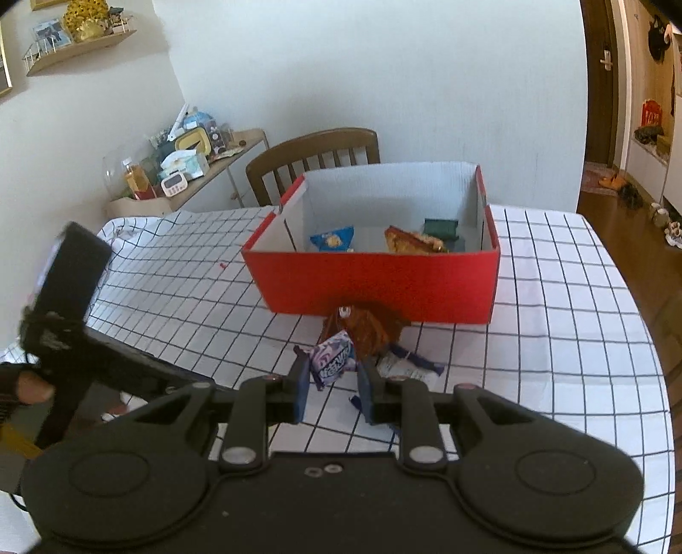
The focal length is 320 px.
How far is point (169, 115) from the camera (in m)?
1.080
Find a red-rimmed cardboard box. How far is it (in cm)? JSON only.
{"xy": [297, 279], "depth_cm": 36.2}
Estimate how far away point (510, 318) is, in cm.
33.4
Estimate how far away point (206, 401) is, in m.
0.078
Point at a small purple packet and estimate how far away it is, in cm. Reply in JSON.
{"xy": [332, 356], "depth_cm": 14.9}
